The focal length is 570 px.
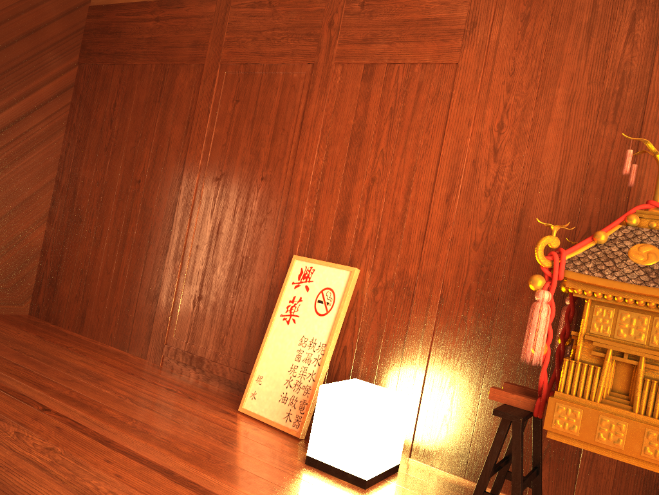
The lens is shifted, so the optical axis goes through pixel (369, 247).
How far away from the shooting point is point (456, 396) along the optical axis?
244 cm

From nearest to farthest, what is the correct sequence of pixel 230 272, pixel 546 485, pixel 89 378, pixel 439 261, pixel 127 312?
pixel 546 485 → pixel 439 261 → pixel 89 378 → pixel 230 272 → pixel 127 312

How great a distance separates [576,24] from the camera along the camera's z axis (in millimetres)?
2356

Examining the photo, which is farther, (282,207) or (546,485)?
(282,207)

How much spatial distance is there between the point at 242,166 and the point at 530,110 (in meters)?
1.59

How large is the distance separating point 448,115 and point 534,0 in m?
0.60

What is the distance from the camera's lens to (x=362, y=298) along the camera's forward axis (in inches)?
107

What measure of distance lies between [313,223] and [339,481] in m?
1.27

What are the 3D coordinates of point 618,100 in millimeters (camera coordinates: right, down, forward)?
(982, -580, 2245)

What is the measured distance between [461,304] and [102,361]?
2.03 m

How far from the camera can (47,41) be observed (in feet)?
12.5

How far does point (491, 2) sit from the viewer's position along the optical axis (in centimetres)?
254

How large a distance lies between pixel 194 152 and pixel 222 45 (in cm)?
64

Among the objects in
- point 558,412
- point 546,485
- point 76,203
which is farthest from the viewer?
point 76,203

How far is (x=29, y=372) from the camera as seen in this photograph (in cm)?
272

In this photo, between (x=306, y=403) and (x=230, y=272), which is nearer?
(x=306, y=403)

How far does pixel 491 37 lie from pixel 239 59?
4.87ft

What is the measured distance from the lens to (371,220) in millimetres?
2727

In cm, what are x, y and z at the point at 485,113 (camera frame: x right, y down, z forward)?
(51, -59, 251)

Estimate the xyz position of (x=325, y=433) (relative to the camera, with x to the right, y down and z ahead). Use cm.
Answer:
(-17, 72, 221)

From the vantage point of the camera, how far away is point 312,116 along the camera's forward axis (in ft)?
9.69

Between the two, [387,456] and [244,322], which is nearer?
[387,456]

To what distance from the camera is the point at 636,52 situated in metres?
2.23
